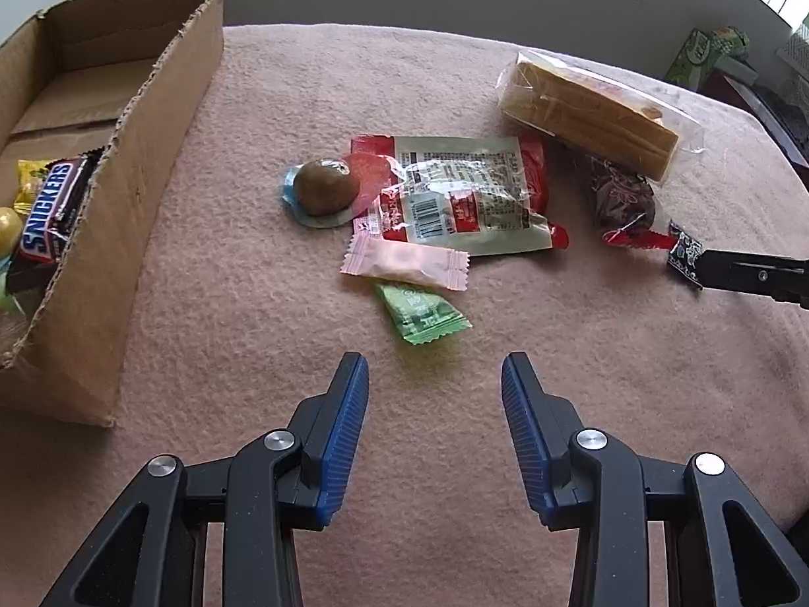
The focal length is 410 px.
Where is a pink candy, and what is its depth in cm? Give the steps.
Location: (403, 262)
Endpoints: (348, 251), (466, 270)
Size in pixels = √((466 - 348)² + (270 - 251)²) = 120 px
Actual size ≈ 4.9 cm
Distance from the camera = focal length × actual size / size in pixels = 410 × 4.9 / 120 = 16.7 cm
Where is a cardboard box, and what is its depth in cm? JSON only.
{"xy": [165, 97], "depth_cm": 13.7}
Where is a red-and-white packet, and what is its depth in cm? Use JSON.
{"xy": [462, 202], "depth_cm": 18.2}
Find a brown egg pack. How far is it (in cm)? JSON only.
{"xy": [324, 187], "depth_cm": 16.8}
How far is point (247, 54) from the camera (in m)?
0.24
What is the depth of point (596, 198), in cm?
21.2
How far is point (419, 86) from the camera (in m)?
0.25
